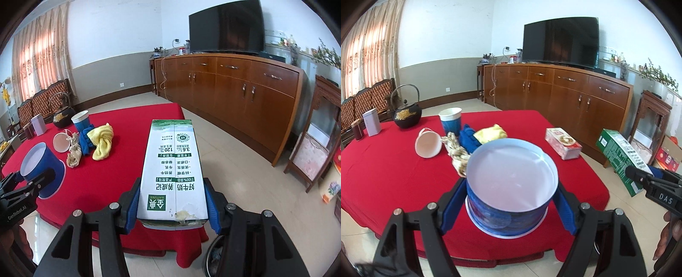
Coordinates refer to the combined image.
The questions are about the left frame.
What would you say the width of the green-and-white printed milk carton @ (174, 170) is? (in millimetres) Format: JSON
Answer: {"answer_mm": 51}
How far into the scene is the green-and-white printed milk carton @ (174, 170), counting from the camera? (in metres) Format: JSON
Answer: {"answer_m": 0.111}
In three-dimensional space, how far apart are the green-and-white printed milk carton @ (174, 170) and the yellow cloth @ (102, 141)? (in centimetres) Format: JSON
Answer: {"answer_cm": 27.8}
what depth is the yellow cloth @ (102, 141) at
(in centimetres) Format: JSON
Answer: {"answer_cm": 31.3}
